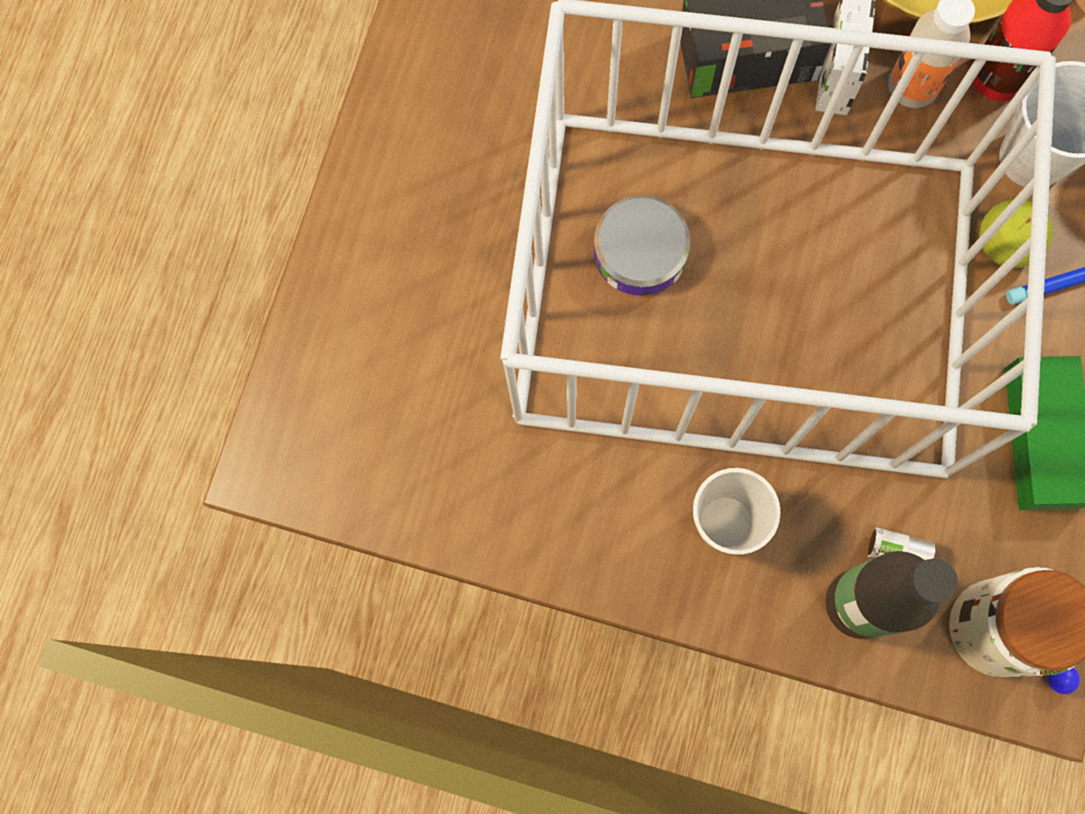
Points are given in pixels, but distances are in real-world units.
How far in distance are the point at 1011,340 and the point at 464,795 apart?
0.630 m

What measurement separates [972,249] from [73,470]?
4.821 feet

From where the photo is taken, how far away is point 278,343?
1.163 meters

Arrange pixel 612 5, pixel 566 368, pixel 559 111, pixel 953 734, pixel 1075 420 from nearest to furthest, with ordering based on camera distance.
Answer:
1. pixel 566 368
2. pixel 612 5
3. pixel 1075 420
4. pixel 559 111
5. pixel 953 734

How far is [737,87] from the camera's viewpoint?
1.197 metres

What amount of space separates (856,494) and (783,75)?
0.361 m

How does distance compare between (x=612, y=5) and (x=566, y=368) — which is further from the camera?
(x=612, y=5)

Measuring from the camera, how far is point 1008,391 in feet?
3.724

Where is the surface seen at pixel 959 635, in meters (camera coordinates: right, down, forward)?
(0.344, 0.188, 1.064)

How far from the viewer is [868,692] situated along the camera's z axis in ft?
3.564

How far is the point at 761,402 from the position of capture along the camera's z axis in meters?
0.945

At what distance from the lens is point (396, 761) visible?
892 mm

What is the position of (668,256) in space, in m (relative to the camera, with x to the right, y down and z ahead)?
(0.111, -0.132, 1.136)

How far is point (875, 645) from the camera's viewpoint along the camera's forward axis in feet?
3.591

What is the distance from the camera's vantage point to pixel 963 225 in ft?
3.808

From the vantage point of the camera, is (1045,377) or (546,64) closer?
(546,64)

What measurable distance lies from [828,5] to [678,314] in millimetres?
338
